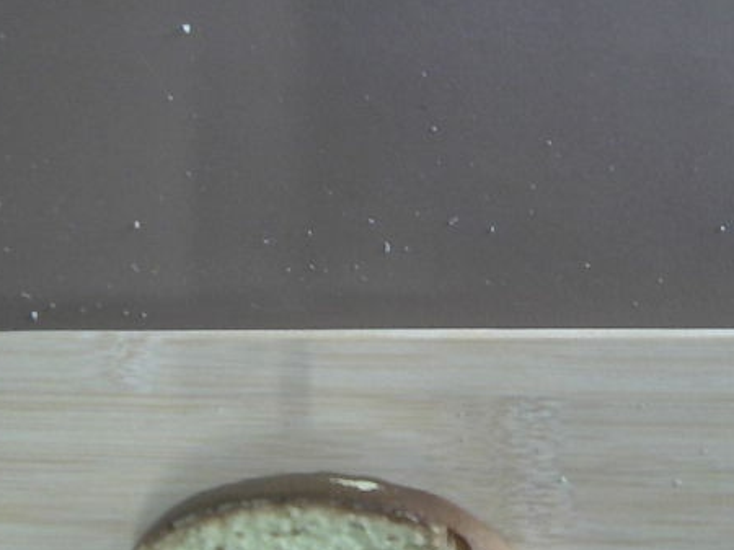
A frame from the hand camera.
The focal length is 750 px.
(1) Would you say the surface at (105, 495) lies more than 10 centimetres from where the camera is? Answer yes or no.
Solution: yes
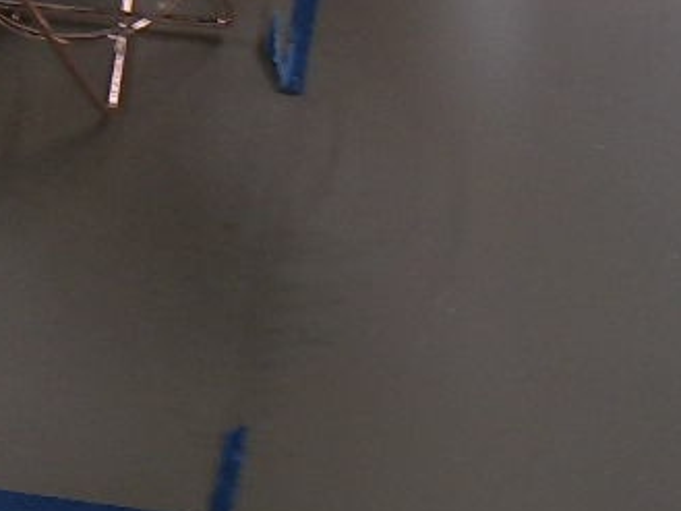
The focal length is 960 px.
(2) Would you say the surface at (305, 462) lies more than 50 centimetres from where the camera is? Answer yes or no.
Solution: no
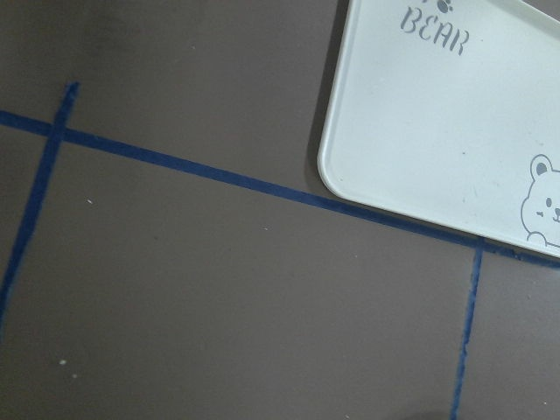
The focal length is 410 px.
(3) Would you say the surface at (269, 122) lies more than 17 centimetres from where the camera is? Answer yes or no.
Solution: yes
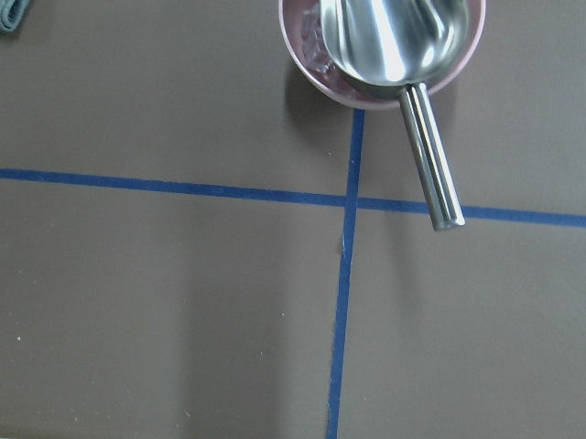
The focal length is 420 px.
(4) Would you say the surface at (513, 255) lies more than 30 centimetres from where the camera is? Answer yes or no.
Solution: yes
